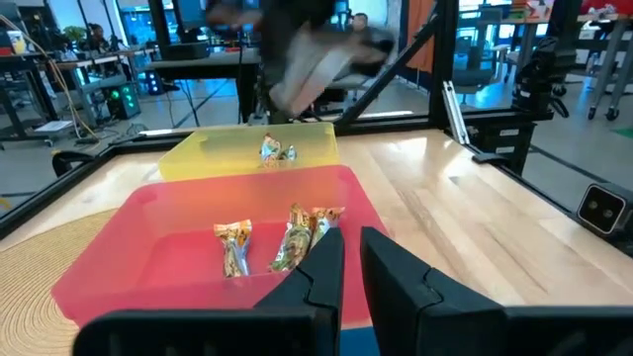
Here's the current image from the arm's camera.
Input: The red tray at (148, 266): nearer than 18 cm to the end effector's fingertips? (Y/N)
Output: N
